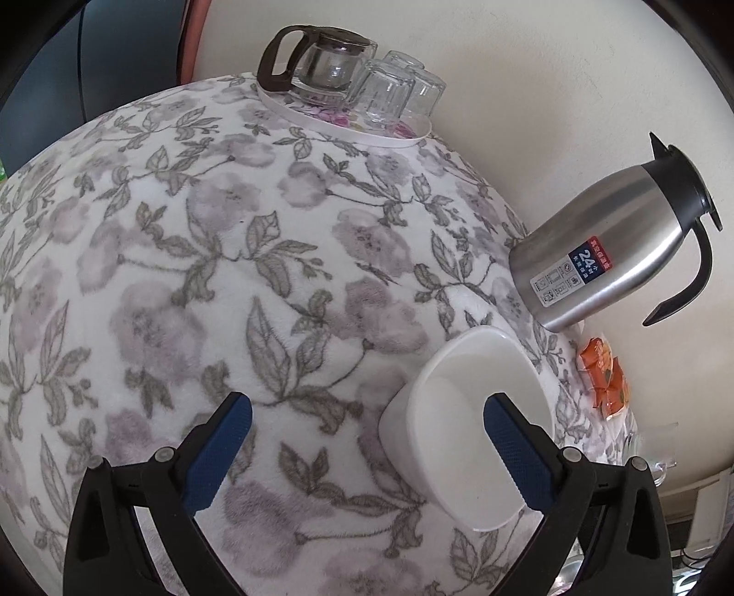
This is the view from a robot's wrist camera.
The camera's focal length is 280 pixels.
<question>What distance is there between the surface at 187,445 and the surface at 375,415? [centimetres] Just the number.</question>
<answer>12.5</answer>
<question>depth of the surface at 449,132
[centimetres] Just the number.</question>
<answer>38.8</answer>
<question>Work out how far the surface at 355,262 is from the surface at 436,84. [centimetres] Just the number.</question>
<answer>30.1</answer>
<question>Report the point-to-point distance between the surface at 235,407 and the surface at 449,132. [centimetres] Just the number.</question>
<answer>49.2</answer>
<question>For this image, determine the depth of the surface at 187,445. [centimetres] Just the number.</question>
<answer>6.7</answer>
